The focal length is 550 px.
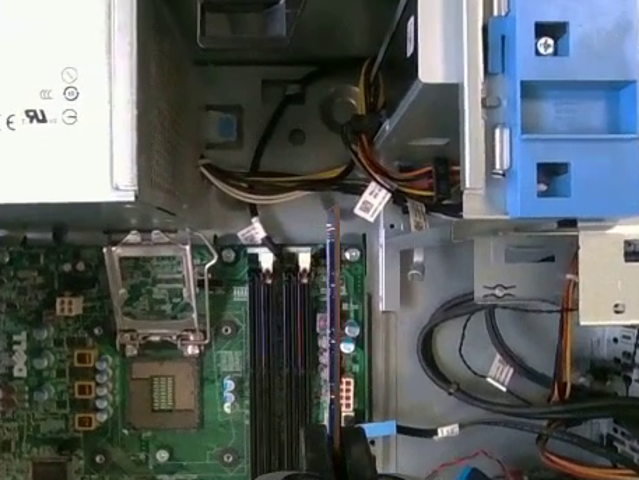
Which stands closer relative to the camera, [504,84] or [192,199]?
[504,84]

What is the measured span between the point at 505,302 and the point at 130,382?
0.21 metres

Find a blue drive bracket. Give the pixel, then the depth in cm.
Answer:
[568, 69], 17.4 cm

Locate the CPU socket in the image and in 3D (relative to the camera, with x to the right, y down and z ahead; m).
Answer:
(164, 392), at (-0.090, 0.088, 0.312)

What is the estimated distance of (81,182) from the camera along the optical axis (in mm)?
176

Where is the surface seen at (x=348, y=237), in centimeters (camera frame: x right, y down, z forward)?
(1.7, -0.1, 33.2)

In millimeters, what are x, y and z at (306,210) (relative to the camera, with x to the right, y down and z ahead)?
(-8, -17, 332)

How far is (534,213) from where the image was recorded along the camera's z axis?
17.2cm

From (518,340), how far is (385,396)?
8.7 centimetres

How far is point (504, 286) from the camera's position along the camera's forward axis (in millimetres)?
283

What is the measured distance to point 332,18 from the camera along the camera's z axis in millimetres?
254

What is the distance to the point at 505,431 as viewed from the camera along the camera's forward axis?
0.33m

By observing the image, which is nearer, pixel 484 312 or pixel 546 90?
pixel 546 90

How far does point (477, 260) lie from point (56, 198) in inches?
7.80

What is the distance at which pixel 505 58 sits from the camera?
0.18 meters

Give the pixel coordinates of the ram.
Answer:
[333, 330]

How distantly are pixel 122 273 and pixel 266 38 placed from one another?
17.9cm

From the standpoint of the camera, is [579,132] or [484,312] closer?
[579,132]

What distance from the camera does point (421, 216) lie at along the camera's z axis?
0.29 meters

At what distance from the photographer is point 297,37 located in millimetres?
286
